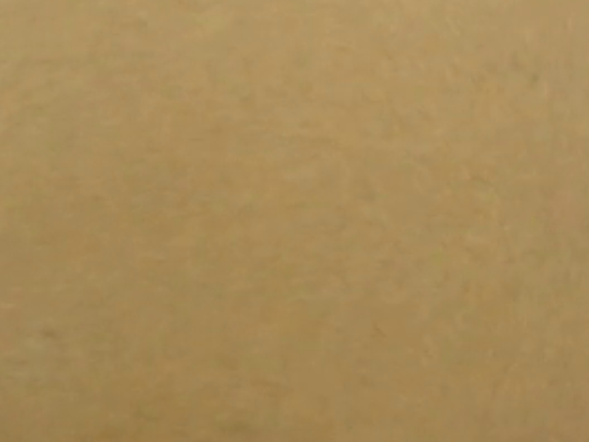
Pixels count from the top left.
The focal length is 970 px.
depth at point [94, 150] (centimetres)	15
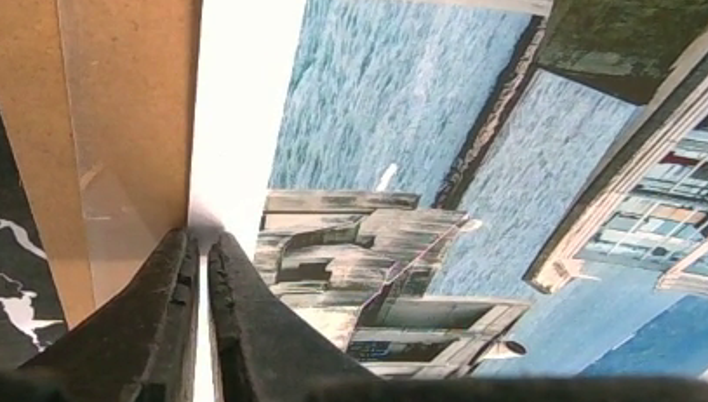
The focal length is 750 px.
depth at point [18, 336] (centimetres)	16
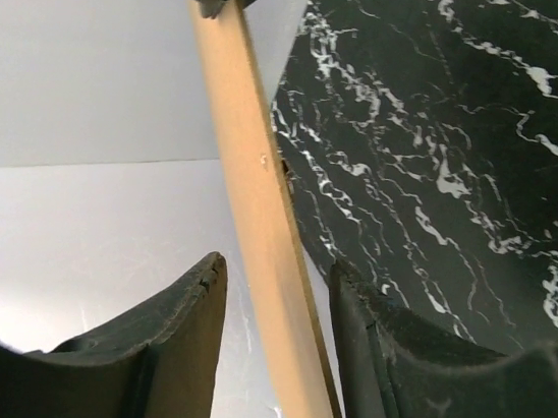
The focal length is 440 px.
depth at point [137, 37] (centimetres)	59
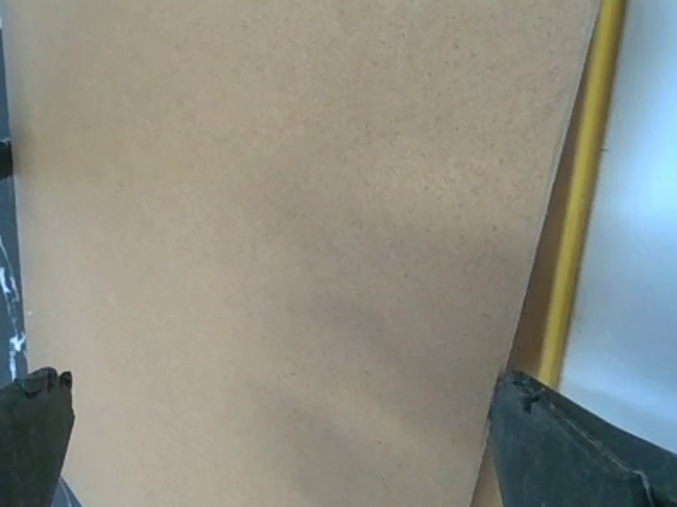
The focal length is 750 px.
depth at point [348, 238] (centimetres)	22
